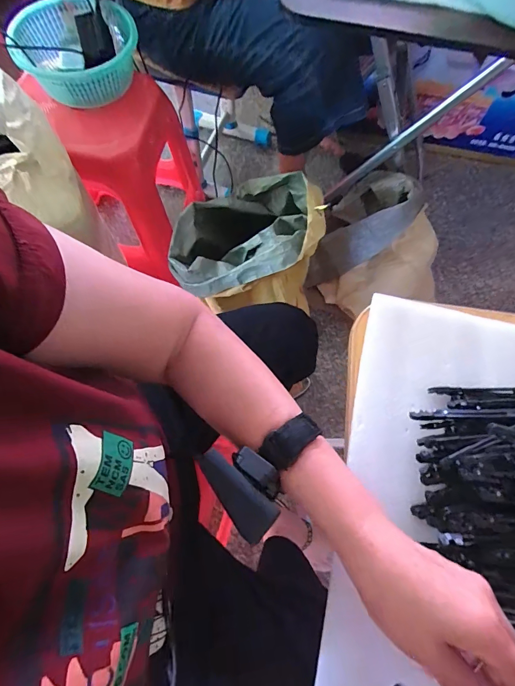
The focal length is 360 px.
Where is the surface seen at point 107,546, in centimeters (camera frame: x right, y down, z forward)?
(-8.6, 11.7, 20.8)

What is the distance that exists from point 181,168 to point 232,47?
35.3 cm

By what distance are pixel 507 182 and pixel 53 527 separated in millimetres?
1712

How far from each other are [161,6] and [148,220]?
1.444 ft

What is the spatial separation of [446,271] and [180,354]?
3.879 feet

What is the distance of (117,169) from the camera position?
31.24 inches

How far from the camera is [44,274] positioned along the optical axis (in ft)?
0.641

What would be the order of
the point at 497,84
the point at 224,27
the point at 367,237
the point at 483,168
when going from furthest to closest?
the point at 483,168 > the point at 497,84 > the point at 367,237 > the point at 224,27

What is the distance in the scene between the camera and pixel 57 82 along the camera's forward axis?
29.04 inches

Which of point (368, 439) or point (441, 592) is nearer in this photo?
point (441, 592)

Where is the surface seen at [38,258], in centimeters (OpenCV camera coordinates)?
(-11.7, -4.5, 19.6)

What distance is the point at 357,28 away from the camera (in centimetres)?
62.6

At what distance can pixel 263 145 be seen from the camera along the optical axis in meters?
1.363

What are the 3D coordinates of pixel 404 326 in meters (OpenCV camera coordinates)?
(0.147, -0.016, 0.363)

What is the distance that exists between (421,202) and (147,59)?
0.766 meters

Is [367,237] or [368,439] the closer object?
[368,439]

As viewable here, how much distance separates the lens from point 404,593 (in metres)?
0.220

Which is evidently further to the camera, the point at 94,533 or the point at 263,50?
the point at 263,50

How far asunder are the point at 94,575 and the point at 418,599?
19.0 cm

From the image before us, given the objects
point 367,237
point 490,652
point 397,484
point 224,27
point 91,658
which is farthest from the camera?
point 367,237

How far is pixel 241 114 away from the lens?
136.4 centimetres

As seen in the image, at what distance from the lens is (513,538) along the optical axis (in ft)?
0.878

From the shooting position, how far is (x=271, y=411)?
0.281 metres
